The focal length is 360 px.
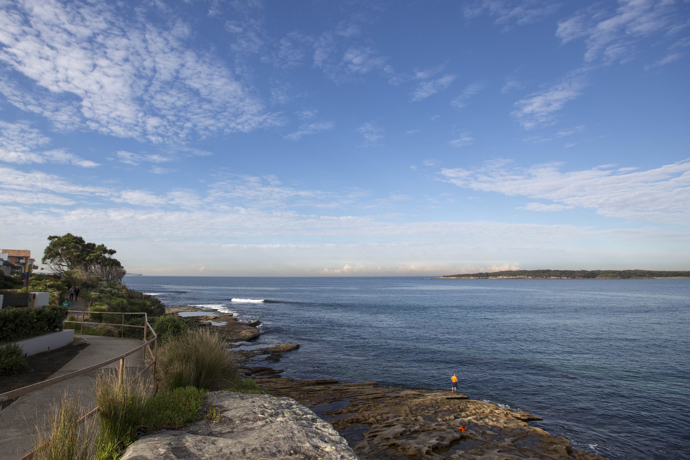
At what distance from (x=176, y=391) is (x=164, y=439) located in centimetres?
276

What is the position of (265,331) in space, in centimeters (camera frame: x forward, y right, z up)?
(3819, -844, -1075)

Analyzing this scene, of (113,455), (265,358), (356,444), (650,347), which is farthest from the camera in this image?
(650,347)

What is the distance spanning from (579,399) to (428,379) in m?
7.47

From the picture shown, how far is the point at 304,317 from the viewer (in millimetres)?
50000

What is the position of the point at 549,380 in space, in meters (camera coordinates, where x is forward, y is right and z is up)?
(21.14, 12.04, -8.85)

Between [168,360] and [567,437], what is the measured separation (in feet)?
47.4

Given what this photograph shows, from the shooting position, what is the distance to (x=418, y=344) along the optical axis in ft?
102

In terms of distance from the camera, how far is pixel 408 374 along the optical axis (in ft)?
70.8

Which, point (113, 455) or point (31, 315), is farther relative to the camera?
point (31, 315)

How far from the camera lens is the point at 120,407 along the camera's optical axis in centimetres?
575

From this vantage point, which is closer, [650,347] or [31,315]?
[31,315]

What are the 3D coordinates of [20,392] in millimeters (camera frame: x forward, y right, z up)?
(3512, -3168, -1585)

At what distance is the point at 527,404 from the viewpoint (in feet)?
55.9

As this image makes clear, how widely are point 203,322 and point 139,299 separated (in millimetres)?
10111

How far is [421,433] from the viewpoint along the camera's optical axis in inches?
490

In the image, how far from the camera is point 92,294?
33.2m

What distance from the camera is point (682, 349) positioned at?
29.8 metres

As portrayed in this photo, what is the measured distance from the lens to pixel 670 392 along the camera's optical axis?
1961cm

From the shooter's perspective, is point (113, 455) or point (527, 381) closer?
point (113, 455)

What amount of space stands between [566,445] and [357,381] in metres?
10.4

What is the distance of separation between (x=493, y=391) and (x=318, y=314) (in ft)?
119

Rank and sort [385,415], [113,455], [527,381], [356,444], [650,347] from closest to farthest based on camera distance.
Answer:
[113,455] → [356,444] → [385,415] → [527,381] → [650,347]
